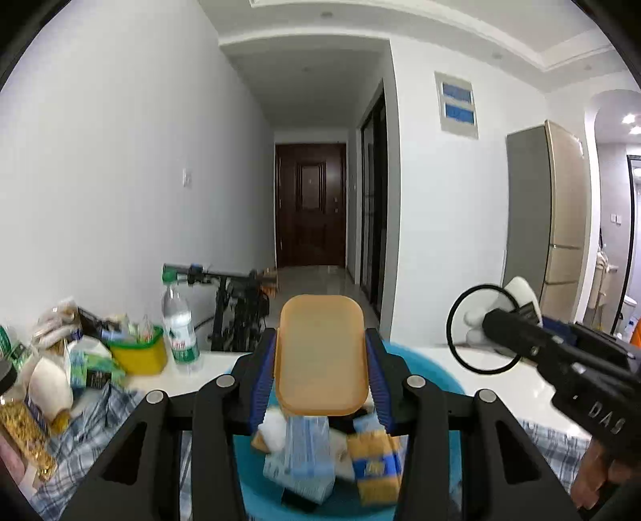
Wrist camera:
farther target (the spot at (375,211), the spot at (364,164)):
spot at (364,164)
farther target (the spot at (349,143), the spot at (186,90)):
spot at (349,143)
farther target (the spot at (501,210), the spot at (347,382)):
spot at (501,210)
the spot at (478,157) camera range (feet):
4.6
distance from the spot at (501,210) to the spot at (347,382) (feet):
6.8
distance from the spot at (186,90) to the spot at (478,157) (feet):
6.6
